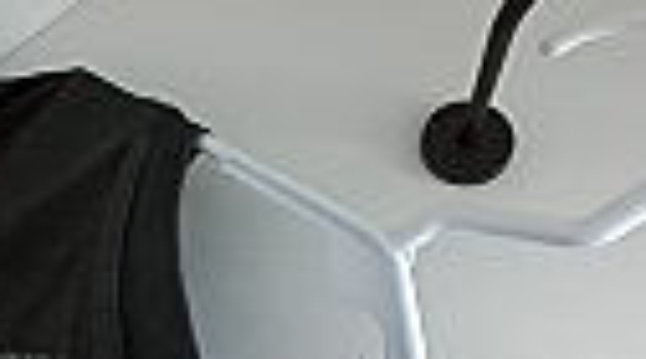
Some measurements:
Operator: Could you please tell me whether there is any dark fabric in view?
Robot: Yes, there is.
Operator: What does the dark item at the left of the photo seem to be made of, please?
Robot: It seems to be made of cloth.
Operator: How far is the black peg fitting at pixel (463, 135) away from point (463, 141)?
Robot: 0.2 cm
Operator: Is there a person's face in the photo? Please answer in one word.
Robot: No
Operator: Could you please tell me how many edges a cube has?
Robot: A cube has twelve edges.
